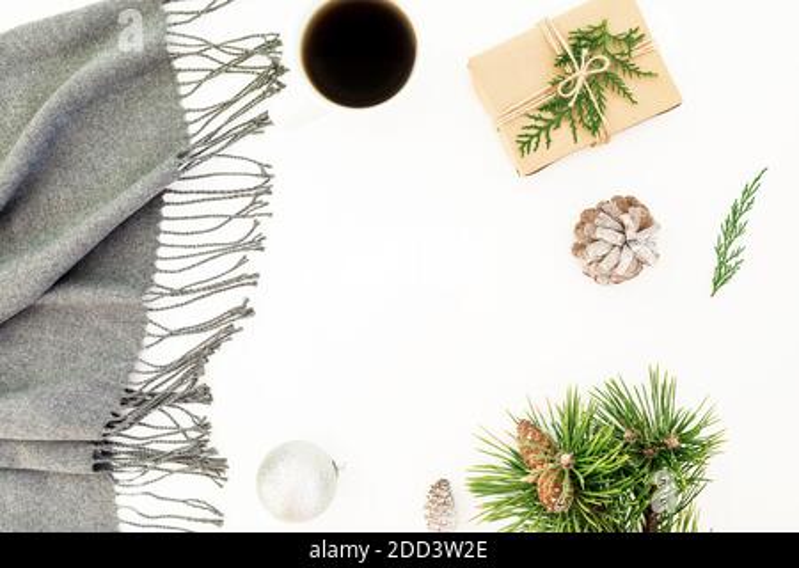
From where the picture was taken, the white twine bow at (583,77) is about 88.1 cm away.
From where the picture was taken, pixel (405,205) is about 92.7 cm away.
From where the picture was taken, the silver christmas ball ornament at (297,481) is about 88.2 cm away.
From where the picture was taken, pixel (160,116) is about 94.0 cm away.
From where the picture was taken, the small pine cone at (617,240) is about 88.2 cm away.
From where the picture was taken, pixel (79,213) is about 94.0 cm away.
